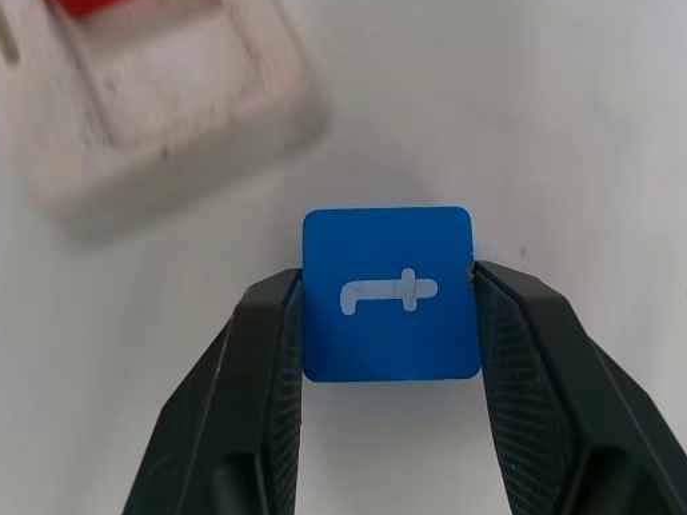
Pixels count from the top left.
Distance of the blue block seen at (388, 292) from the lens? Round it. Approx. 9 centimetres
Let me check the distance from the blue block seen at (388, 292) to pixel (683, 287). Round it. Approx. 7 centimetres
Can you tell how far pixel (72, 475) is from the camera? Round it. Approx. 10 centimetres
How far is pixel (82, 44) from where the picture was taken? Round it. Approx. 11 centimetres
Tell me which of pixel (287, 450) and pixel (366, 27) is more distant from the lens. Pixel (366, 27)
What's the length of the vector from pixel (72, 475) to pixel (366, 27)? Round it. Approx. 11 centimetres
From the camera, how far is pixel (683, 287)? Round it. Approx. 11 centimetres
